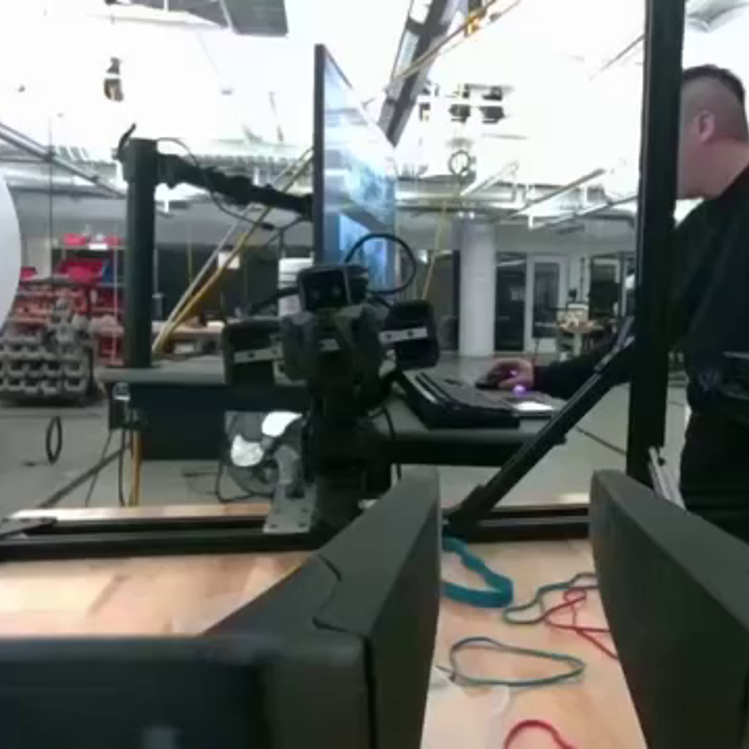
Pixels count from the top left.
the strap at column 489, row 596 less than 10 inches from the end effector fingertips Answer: No.
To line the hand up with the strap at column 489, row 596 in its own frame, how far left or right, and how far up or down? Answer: 0.5 inches to the right, then 10.0 inches down.
